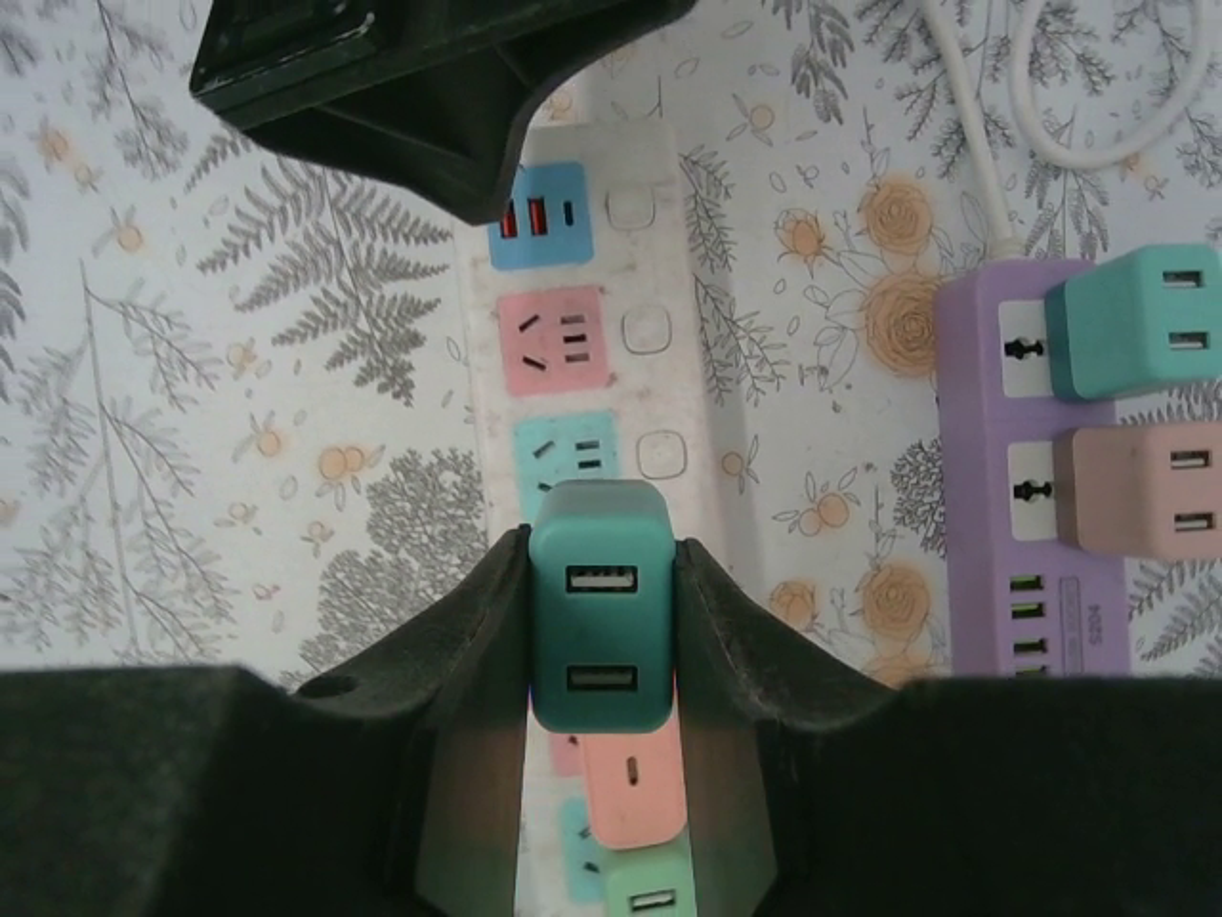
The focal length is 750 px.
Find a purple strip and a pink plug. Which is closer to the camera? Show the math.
Purple strip: at (1032, 574), depth: about 25.8 cm
Pink plug: at (1146, 493), depth: about 21.6 cm
Comparison: 21.6 < 25.8
Closer to the camera: pink plug
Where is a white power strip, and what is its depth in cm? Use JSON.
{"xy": [596, 287], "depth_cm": 24.9}
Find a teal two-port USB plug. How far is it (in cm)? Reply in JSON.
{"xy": [602, 612], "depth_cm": 13.0}
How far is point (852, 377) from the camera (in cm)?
28.6
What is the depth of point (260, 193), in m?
0.272
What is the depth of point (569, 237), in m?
0.249
